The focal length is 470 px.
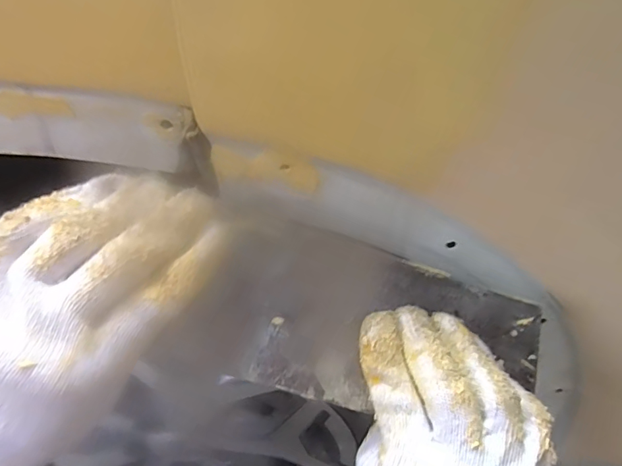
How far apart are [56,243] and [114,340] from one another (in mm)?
50

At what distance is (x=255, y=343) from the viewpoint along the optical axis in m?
0.24

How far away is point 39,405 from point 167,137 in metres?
0.17

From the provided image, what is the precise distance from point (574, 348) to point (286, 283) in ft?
0.97

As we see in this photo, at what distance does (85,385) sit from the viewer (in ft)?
0.67

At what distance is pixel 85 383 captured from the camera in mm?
203

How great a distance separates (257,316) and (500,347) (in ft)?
0.48

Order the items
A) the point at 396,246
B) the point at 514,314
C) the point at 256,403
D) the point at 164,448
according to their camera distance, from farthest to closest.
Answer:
the point at 164,448, the point at 256,403, the point at 396,246, the point at 514,314

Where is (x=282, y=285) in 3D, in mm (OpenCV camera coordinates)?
(-15, 28, 254)

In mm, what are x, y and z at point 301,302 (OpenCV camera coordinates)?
(-5, 38, 255)

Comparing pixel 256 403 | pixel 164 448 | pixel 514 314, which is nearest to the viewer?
pixel 514 314

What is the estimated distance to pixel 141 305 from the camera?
216 mm

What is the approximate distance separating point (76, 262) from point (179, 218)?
5.0 cm

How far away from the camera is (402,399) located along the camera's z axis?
0.23 meters

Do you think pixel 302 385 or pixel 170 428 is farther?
pixel 170 428

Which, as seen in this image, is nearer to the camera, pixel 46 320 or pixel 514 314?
pixel 46 320

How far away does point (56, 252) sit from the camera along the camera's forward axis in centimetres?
20.6

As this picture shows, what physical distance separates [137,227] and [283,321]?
89mm

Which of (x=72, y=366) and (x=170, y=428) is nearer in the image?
(x=72, y=366)

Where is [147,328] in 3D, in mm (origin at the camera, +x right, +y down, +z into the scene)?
(-76, 44, 219)

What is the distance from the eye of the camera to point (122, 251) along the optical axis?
213 millimetres

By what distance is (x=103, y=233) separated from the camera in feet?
0.71

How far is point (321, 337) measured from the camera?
25.3cm
